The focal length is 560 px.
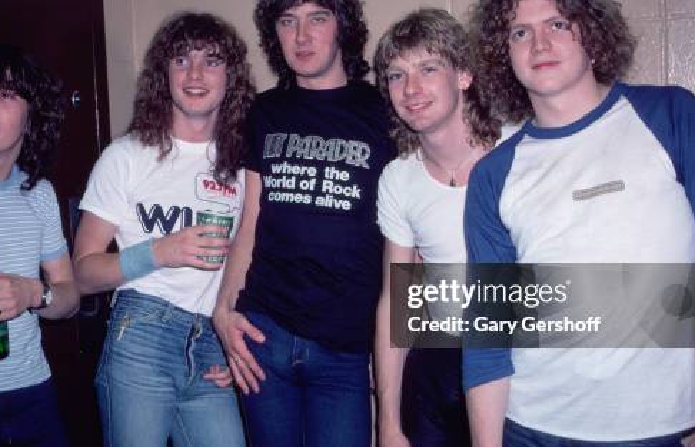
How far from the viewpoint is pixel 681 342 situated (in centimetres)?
111

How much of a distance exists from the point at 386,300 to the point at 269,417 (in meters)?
0.43

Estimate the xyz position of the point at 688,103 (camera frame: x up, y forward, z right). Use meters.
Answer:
(0.23, 1.10, 0.64)

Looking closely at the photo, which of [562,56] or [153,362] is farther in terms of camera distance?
[153,362]

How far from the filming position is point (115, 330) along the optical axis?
1452 mm

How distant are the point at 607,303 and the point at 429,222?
434mm

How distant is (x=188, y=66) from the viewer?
1551 mm

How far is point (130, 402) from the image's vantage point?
1406mm

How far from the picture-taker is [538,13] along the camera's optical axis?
123 centimetres

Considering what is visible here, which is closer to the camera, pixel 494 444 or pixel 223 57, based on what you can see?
pixel 494 444

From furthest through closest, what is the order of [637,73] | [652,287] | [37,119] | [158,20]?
[158,20]
[637,73]
[37,119]
[652,287]

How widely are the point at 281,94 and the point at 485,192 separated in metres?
0.68

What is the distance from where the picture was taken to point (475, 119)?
1409mm

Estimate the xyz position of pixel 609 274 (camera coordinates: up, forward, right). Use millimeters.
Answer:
(-97, 1101, 495)

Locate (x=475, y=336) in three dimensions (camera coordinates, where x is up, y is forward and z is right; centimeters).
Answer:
(-24, 124, 28)

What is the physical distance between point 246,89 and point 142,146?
0.35 m

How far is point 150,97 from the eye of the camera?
5.21ft

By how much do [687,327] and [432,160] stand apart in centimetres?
65

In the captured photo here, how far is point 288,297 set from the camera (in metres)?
1.45

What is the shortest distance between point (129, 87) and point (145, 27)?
240 millimetres

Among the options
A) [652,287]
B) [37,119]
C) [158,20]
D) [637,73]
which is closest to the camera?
[652,287]

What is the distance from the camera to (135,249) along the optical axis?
4.71 feet

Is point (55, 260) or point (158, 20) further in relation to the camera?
point (158, 20)
